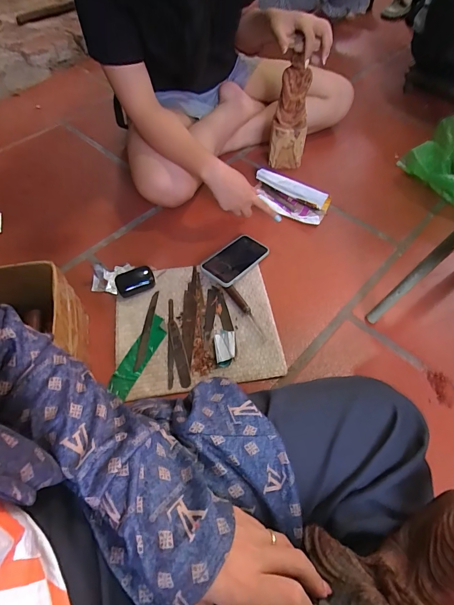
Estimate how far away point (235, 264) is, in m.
0.728
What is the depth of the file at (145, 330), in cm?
65.3
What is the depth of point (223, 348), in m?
0.619
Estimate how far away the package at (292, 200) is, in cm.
82.7
